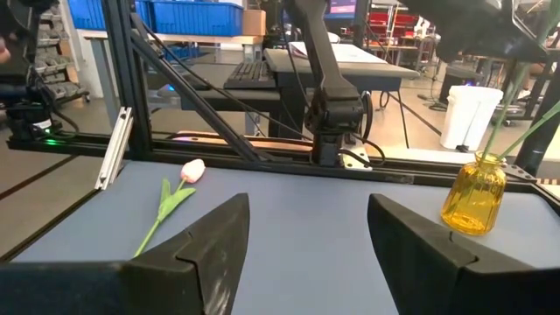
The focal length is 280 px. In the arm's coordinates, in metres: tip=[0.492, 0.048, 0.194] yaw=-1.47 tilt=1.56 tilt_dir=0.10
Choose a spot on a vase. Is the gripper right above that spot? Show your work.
Vase: at (471, 206)
Going straight down, the gripper lands: below the image
Error right in the image ≈ 0.253 m
Error up in the image ≈ 0.243 m
Image right, in the arm's axes = (cos(yaw), sin(yaw)) = (cos(-1.47), sin(-1.47)) = (0.101, -0.995)
Image up, in the arm's axes = (-sin(yaw), cos(yaw)) = (0.995, 0.101)
Move = error right × image right + error up × image up = 0.253 × (0.101, -0.995) + 0.243 × (0.995, 0.101) = (0.267, -0.227) m
New position = tip + move = (0.492, 0.048) + (0.267, -0.227) = (0.759, -0.179) m
Length of the move = √(0.267² + (-0.227)²) = 0.350 m
Lined up (within 0.02 m)? 0.350 ≥ 0.02, so no
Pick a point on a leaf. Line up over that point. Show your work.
Leaf: at (170, 204)
Going straight down, the gripper lands: below the image
Error right in the image ≈ -0.168 m
Error up in the image ≈ 0.255 m
Image right, in the arm's axes = (cos(yaw), sin(yaw)) = (cos(-1.47), sin(-1.47)) = (0.101, -0.995)
Image up, in the arm's axes = (-sin(yaw), cos(yaw)) = (0.995, 0.101)
Move = error right × image right + error up × image up = -0.168 × (0.101, -0.995) + 0.255 × (0.995, 0.101) = (0.237, 0.193) m
New position = tip + move = (0.492, 0.048) + (0.237, 0.193) = (0.729, 0.241) m
Length of the move = √(0.237² + 0.193²) = 0.306 m
Lined up to begin with (within 0.02 m)? 0.306 ≥ 0.02, so no
